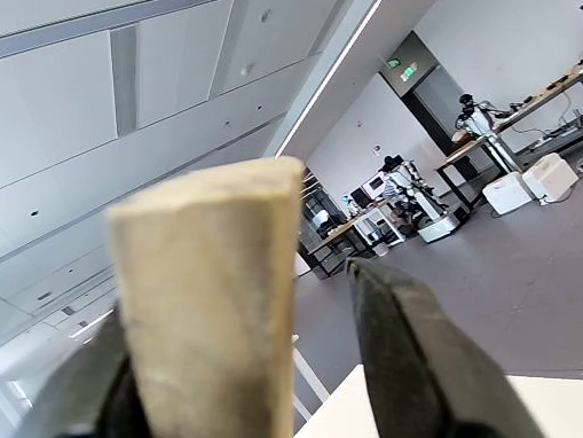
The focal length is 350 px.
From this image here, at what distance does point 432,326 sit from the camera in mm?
63

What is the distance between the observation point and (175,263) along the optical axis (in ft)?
0.19

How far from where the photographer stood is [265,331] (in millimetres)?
59

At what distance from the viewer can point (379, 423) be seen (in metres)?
0.07

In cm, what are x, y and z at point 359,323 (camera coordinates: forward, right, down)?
(8.5, 1.7, 2.6)

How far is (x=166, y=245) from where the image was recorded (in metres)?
0.06

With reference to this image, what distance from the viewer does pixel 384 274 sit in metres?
0.08

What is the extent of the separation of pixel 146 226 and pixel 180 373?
0.03 meters

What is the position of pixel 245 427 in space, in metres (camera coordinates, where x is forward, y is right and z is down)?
(0.060, -0.008, 0.037)

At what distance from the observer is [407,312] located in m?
0.07

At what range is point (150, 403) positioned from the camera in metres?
0.06

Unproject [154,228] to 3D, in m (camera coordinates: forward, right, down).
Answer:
(0.057, -0.023, 0.002)

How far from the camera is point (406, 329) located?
0.06 metres
